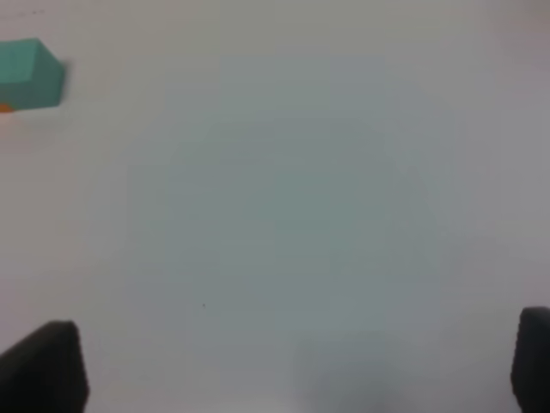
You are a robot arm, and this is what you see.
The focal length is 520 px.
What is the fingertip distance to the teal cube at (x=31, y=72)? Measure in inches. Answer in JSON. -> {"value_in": 15.5}
